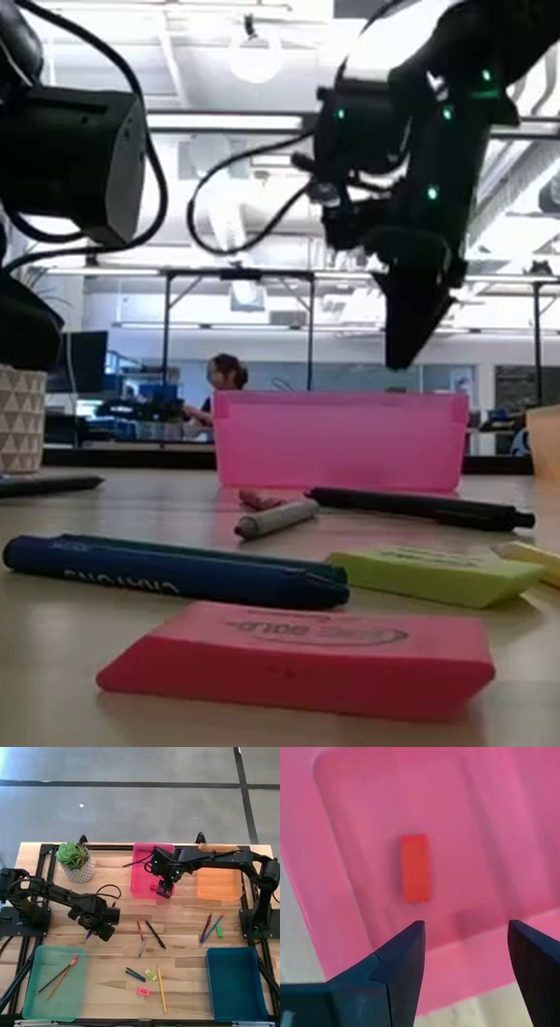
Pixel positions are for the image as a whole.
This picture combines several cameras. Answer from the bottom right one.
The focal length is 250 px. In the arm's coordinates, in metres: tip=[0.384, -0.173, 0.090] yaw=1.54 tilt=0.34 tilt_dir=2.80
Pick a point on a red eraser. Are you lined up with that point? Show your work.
Red eraser: at (415, 867)
Where the gripper would land: (446, 905)
Offset right in the picture ≈ -0.025 m
Offset up in the picture ≈ 0.030 m
Picture right, in the arm's axes = (cos(yaw), sin(yaw)) = (cos(1.54), sin(1.54)) = (0.031, 1.000)
Picture up, in the arm's axes = (-sin(yaw), cos(yaw)) = (-1.000, 0.031)
Move = offset right × picture right + offset up × picture up = -0.025 × (0.031, 1.000) + 0.030 × (-1.000, 0.031) = (-0.031, -0.024) m
New position = tip + move = (0.384, -0.173) + (-0.031, -0.024) = (0.353, -0.197) m
Length of the move = √((-0.031)² + (-0.024)²) = 0.039 m
Lined up (within 0.02 m)? 0.039 ≥ 0.02, so no
